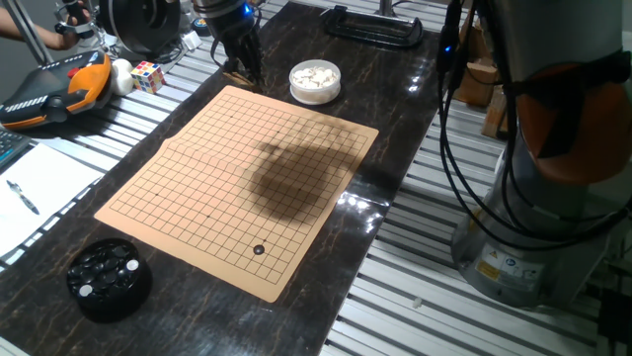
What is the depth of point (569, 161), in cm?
49.3
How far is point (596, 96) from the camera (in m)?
0.460
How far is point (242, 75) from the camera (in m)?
0.765
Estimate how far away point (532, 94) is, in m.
0.491
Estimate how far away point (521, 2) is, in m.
0.458
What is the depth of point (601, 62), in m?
0.451
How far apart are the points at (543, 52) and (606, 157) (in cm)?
13.0
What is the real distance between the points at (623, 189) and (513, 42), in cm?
20.7
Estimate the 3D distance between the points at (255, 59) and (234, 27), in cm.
9.7
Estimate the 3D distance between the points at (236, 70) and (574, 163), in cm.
50.8
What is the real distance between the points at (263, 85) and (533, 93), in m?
0.497
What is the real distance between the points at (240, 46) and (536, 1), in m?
0.464
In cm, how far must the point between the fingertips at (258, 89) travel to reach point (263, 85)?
1.2
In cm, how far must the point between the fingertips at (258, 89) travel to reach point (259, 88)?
1.9
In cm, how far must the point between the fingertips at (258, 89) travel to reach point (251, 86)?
2.9
